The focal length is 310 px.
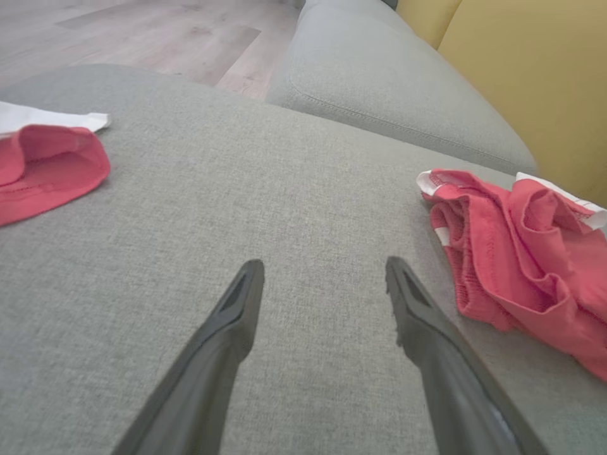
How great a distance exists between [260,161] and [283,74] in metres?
0.42

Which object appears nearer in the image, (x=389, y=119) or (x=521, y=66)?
(x=389, y=119)

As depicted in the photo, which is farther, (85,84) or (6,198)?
(85,84)

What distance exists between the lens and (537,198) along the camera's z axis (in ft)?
0.53

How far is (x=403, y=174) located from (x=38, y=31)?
162.7 centimetres

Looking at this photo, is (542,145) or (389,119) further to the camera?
(542,145)

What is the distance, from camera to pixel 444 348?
6.6 cm

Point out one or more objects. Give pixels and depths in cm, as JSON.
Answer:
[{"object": "garment", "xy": [526, 271], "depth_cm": 15.0}, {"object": "yellow backrest", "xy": [582, 81], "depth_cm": 58.6}]

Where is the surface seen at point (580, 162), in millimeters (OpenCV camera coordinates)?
(536, -128, 555)

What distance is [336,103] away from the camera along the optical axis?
1.730ft

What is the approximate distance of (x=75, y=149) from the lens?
0.20 meters

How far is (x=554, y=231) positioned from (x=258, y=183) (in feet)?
0.60

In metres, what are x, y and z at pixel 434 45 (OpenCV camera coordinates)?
(0.597, -0.838, 1.395)

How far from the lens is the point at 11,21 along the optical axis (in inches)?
48.88

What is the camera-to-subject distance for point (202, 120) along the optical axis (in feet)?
0.94

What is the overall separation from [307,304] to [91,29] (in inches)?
69.24

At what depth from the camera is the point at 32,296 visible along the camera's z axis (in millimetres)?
140

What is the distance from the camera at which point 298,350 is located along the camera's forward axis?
0.483 ft
